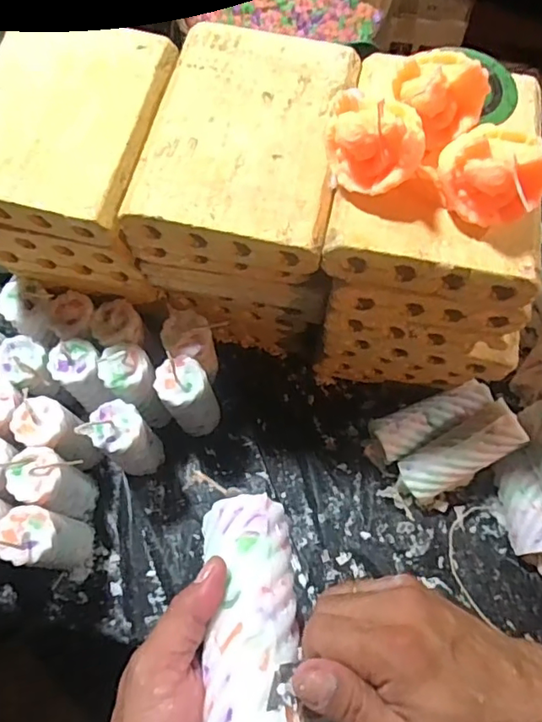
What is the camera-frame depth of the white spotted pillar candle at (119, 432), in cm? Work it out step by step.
Opposite edges: (91, 412), (159, 467)
Actual size parallel to the image plane ≈ 9.2 cm
Size in the image = √((159 - 91)² + (467 - 412)²) = 87 px
Focal length ≈ 550 px
Distance from the camera = focal length · actual size / size in the image = 550 · 9.2 / 87 = 58.2 cm
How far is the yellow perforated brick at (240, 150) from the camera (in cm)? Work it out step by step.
Opposite edges: (262, 31), (213, 271)
Actual size parallel to the image plane ≈ 21.6 cm
Size in the image = √((262 - 213)² + (271 - 31)²) = 245 px
Distance from the camera = focal length · actual size / size in the image = 550 · 21.6 / 245 = 48.5 cm
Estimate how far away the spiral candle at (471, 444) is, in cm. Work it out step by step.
Opposite edges: (405, 488), (517, 416)
Actual size parallel to the image plane ≈ 14.4 cm
Size in the image = √((517 - 405)² + (488 - 416)²) = 133 px
Distance from the camera = focal length · actual size / size in the image = 550 · 14.4 / 133 = 59.5 cm
